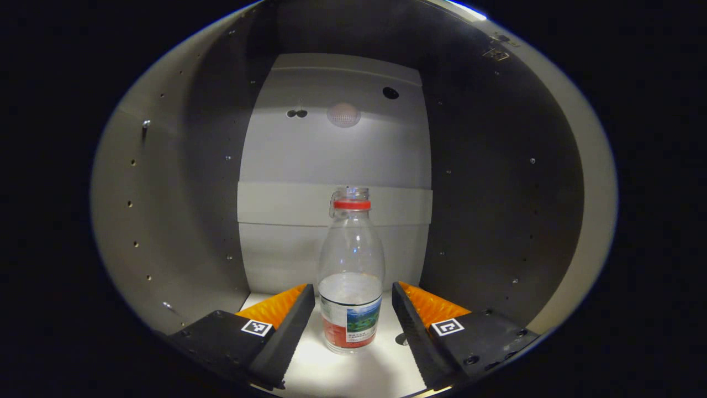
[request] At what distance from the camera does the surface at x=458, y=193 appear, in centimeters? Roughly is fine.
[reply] Around 25cm
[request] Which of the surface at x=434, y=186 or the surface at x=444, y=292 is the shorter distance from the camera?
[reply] The surface at x=444, y=292
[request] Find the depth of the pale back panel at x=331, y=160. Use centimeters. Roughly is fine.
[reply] Around 29cm
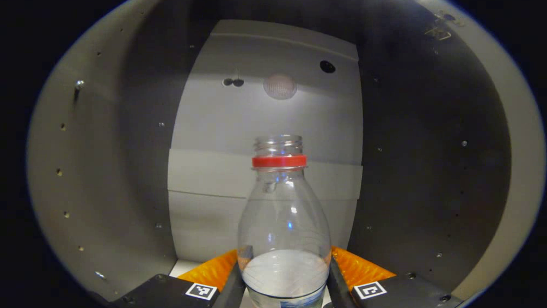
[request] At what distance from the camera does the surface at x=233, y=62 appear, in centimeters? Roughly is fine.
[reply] Around 29cm
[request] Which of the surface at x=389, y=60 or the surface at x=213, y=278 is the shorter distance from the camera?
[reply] The surface at x=213, y=278
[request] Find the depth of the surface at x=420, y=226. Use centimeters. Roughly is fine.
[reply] Around 15cm
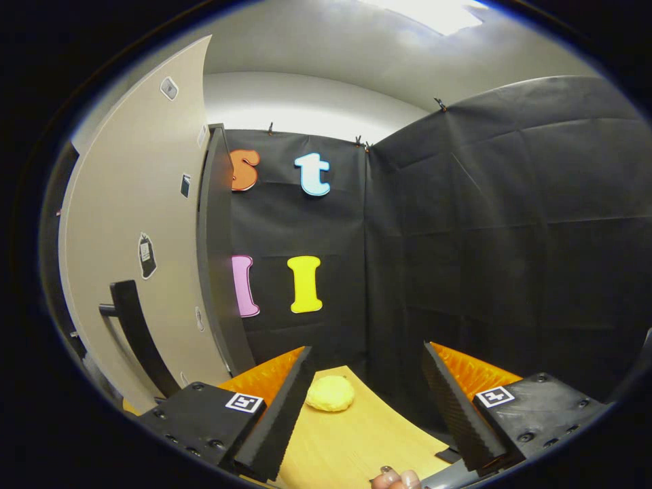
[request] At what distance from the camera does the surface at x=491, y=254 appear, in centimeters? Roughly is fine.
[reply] Around 47cm
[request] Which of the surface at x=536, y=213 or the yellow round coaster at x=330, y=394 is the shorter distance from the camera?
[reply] The surface at x=536, y=213
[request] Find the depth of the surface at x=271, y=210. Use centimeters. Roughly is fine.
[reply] Around 86cm
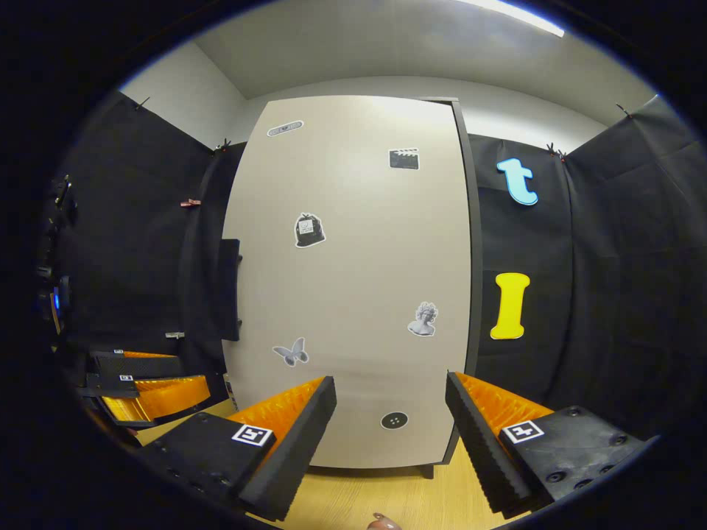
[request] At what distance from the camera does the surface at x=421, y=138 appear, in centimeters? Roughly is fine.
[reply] Around 31cm
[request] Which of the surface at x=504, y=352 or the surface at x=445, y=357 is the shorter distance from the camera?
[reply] The surface at x=445, y=357
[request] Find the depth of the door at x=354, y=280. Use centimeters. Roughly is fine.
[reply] Around 31cm
